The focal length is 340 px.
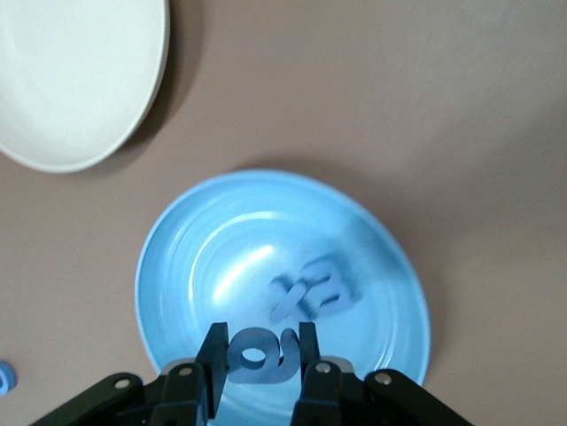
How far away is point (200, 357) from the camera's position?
12.7cm

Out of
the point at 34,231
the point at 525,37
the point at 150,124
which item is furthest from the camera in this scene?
the point at 34,231

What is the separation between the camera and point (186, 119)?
0.793 feet

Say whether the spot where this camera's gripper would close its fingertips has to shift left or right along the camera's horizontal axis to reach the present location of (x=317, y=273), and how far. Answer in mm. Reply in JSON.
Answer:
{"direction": "right", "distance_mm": 32}

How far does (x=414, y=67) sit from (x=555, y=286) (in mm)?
150

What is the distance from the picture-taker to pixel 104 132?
0.840ft

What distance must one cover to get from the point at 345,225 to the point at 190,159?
0.120 m

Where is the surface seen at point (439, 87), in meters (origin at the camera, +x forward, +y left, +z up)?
(0.194, -0.088, 0.072)

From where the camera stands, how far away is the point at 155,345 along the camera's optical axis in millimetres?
263

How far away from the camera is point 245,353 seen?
14.8 cm

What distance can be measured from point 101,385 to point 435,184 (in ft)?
0.627

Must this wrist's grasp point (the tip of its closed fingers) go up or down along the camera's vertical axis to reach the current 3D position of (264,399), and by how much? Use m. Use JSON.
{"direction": "down", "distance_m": 0.082}

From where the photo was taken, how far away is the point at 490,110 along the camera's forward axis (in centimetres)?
18.9

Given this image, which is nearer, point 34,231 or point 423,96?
point 423,96

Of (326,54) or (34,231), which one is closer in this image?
(326,54)

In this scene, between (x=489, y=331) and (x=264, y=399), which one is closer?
(x=489, y=331)

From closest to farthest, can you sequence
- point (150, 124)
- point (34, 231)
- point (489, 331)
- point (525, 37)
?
point (525, 37) < point (489, 331) < point (150, 124) < point (34, 231)

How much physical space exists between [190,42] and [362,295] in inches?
7.99

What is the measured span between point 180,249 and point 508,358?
0.226 m

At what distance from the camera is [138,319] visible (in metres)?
0.255

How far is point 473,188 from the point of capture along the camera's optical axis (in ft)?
0.653

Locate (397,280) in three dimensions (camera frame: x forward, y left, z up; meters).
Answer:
(0.205, -0.067, -0.040)

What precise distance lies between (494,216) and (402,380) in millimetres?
135

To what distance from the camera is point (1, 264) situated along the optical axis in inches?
12.81

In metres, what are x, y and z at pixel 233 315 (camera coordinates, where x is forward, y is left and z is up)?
(0.252, 0.038, -0.074)

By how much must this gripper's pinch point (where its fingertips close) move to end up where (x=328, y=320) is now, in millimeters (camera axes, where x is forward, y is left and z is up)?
(68, -40, -12)

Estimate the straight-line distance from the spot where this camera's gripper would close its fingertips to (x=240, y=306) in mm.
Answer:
89
